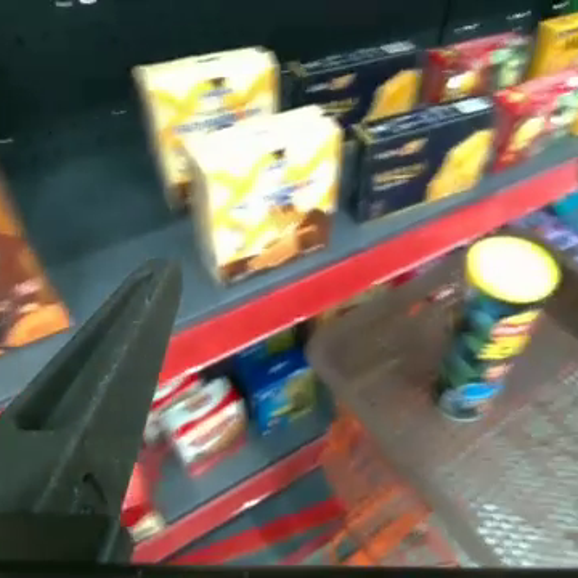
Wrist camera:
Does the yellow lid measure wider than 6cm across?
Yes
how far away is the yellow lid from the camera in this shot
Use cm.
43.9cm
